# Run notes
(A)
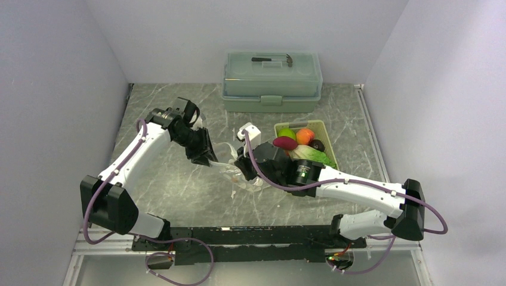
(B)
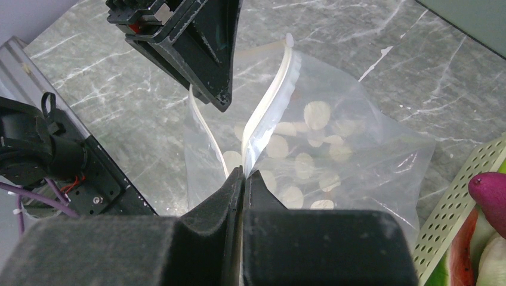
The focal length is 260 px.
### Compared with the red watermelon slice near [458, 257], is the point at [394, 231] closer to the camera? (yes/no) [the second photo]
yes

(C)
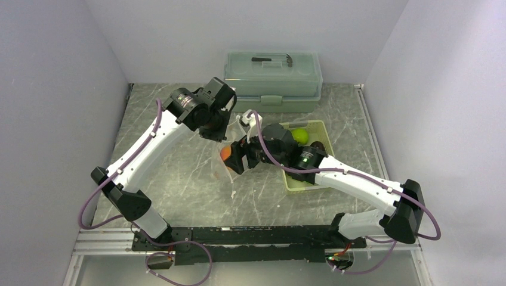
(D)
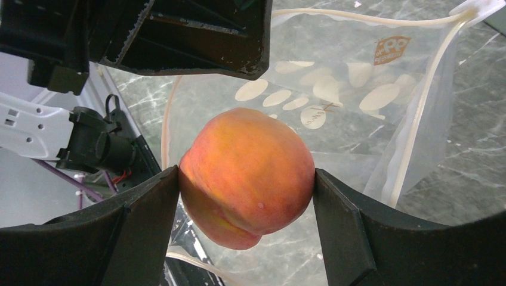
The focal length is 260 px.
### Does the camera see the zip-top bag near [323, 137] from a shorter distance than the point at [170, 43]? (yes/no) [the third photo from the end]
no

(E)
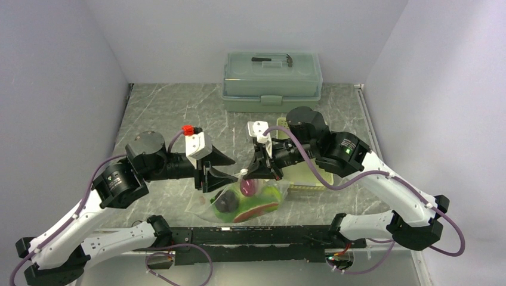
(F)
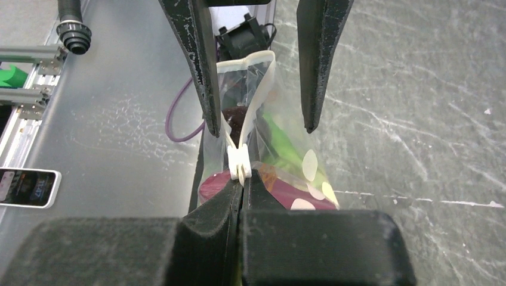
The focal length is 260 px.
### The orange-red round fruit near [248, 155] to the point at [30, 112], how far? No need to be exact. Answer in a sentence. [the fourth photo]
It comes to 31 centimetres.

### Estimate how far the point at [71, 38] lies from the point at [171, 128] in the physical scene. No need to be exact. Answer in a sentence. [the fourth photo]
I get 42 centimetres.

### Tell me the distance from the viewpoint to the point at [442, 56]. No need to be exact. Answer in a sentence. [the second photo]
The camera is 38 centimetres from the point at [442, 56].

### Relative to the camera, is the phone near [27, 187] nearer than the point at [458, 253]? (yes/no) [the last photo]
no

